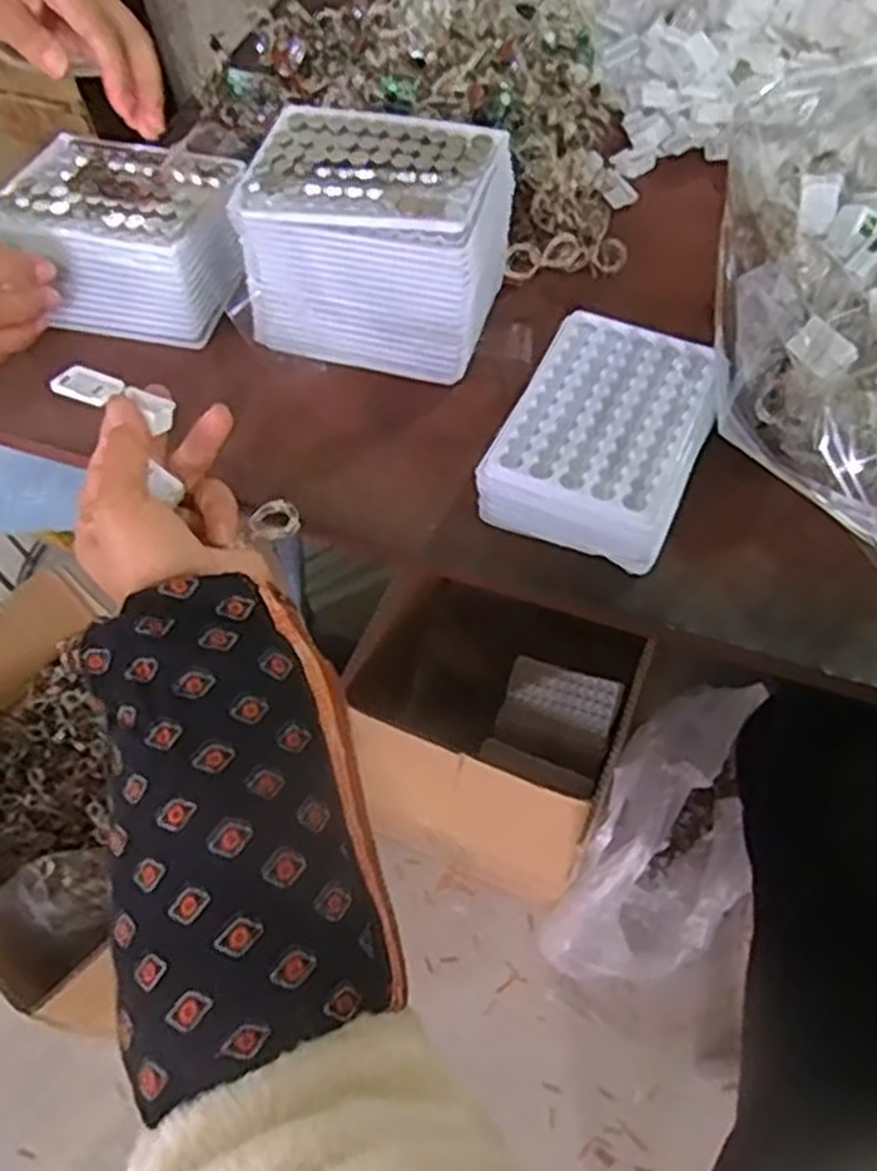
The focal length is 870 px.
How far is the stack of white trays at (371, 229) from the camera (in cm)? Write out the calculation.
Opposite edges: (229, 215), (511, 215)
Real span ~ 16.1 cm
Span in pixels = 511 - 229 = 282 px
Depth = focal length * real span / span in pixels = 870 * 16.1 / 282 = 49.7 cm
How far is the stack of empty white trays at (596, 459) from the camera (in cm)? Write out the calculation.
Opposite edges: (644, 328), (555, 546)
Real span ~ 12.3 cm
Span in pixels = sqrt((644 - 555)**2 + (546 - 328)**2) = 235 px
Depth = focal length * real span / span in pixels = 870 * 12.3 / 235 = 45.5 cm
